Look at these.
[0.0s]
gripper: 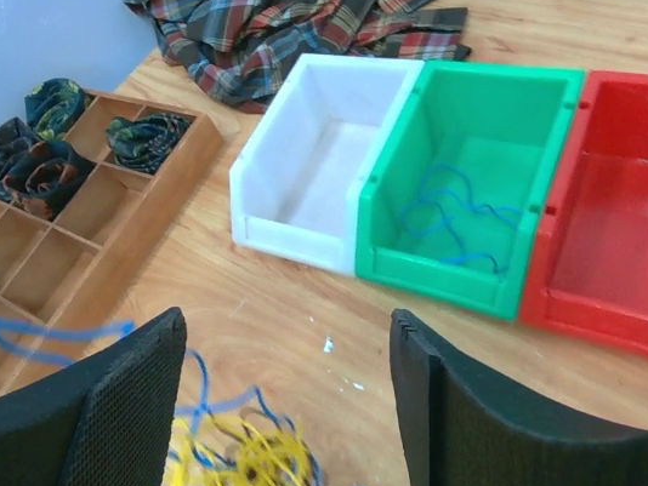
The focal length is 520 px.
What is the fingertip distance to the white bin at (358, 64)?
356 mm

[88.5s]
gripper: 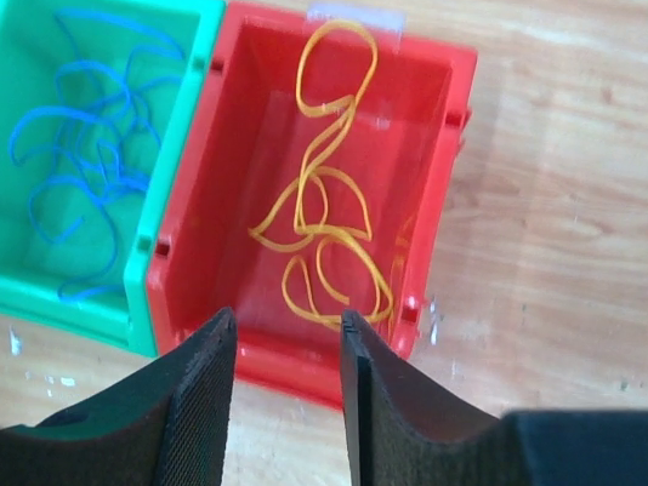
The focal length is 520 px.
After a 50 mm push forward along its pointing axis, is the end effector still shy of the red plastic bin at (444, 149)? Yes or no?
Yes

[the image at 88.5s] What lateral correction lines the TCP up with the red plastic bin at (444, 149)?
65 mm right

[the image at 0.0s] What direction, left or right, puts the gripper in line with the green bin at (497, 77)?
Right

